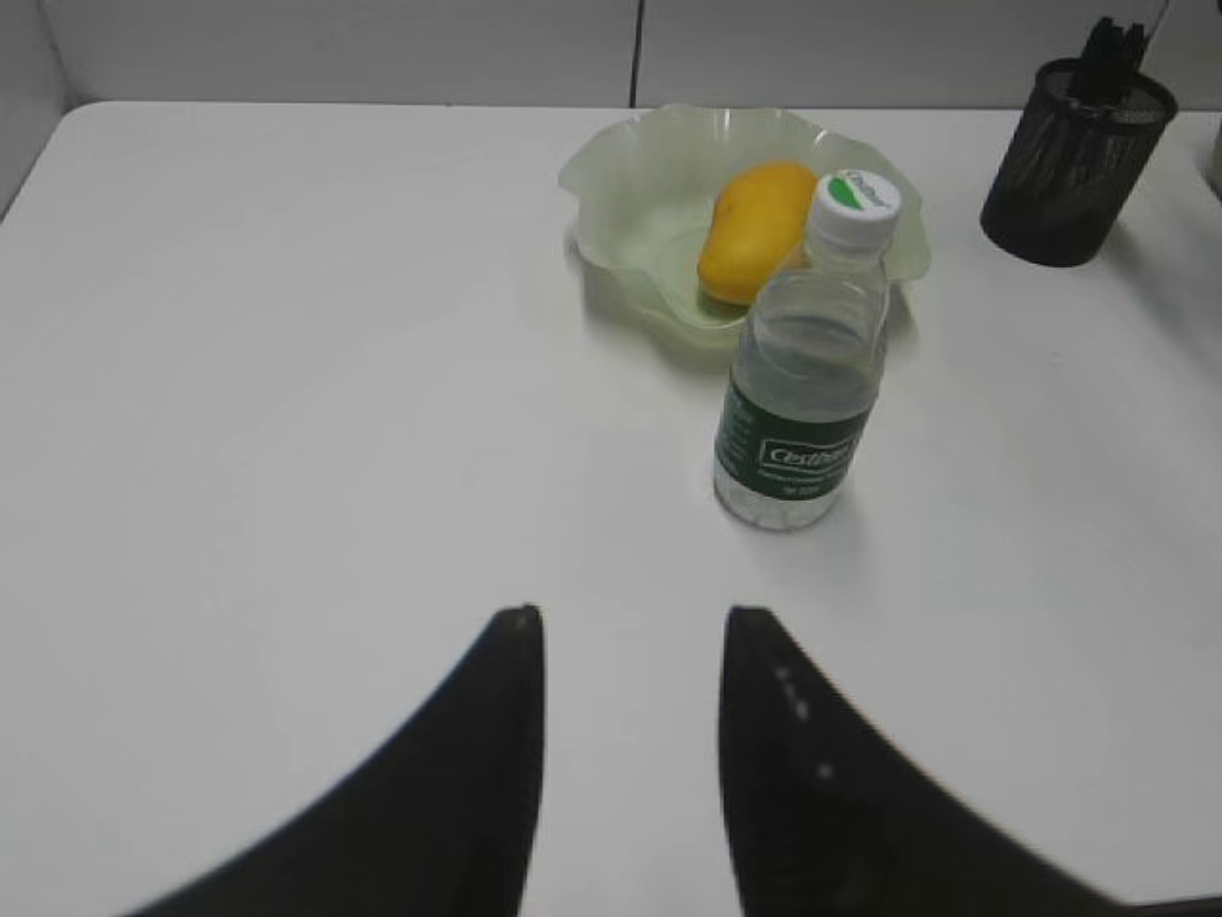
Suppose the image is mirrored across its vertical midline. Is the bottle at pixel (812, 348) then right or left of centre?
Left.
A laser rangefinder at the camera fires one pulse that strikes both the mango and the bottle at pixel (812, 348). Does the reflection off the mango come back earlier?
No.
